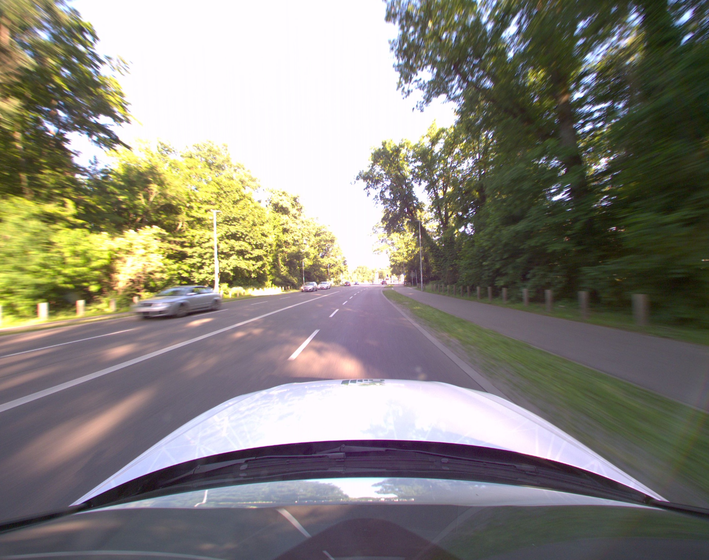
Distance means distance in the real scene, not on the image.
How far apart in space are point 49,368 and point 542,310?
46.3 feet

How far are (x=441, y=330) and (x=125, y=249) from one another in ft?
68.6

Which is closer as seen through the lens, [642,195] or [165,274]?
[642,195]

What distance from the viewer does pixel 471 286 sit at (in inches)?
865

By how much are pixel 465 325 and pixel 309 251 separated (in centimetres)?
6240

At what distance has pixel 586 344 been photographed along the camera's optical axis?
564 centimetres

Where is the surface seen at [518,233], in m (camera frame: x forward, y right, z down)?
(11.01, 6.60, -1.82)

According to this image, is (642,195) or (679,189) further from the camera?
(642,195)

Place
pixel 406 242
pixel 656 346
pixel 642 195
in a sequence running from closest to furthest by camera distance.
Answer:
1. pixel 656 346
2. pixel 642 195
3. pixel 406 242

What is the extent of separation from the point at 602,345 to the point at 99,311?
23874 millimetres

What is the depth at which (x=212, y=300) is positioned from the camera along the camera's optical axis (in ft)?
45.3

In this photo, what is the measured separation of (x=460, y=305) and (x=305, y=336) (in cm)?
967

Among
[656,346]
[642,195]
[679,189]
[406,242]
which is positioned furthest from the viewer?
[406,242]

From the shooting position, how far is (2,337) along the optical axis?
770 cm

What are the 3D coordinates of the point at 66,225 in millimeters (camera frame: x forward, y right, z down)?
(16759, -18499, -3272)

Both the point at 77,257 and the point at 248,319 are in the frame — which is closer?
the point at 248,319

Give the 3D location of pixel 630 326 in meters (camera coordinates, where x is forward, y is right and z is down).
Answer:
(6.86, 7.00, 1.23)

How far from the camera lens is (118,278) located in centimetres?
1839

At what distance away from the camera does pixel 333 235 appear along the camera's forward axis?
74.7 m

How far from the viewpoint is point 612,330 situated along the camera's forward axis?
6789mm

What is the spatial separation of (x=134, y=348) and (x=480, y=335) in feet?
27.0

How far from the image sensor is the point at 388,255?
239 feet

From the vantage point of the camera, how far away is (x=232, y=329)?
8.44 m
